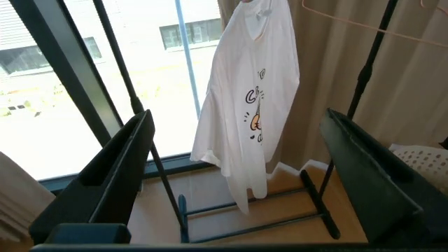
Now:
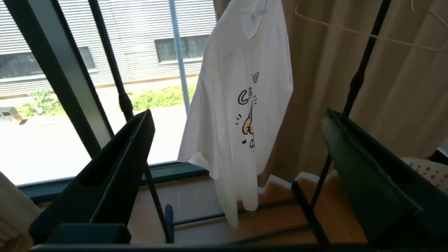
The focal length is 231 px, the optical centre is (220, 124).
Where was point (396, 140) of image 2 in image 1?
[405, 124]
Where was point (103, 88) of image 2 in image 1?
[111, 81]
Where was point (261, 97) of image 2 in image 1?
[268, 93]
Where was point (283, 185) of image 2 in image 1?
[292, 173]
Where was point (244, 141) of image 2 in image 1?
[252, 137]
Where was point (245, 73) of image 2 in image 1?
[251, 73]
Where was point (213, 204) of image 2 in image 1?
[223, 190]
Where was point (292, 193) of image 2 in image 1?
[300, 181]
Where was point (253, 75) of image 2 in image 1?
[260, 72]
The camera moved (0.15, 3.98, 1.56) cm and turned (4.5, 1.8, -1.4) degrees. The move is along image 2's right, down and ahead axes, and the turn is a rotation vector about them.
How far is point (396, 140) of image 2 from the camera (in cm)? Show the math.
Match in image 1: (405, 124)
Lens distortion: small
Corrected for the turn = (405, 124) rotated by (-4.5, -1.8, 1.4) degrees = (394, 146)
Parallax in y = 146 - 140 = 6 px, too small to triangulate
Estimated depth ≈ 126.4 cm
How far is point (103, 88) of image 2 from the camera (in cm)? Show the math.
Match in image 1: (111, 81)
Lens distortion: small
Corrected for the turn = (111, 81) rotated by (-4.5, -1.8, 1.4) degrees = (104, 96)
Parallax in y = 96 - 88 = 8 px, too small to triangulate
Estimated depth ≈ 112.2 cm
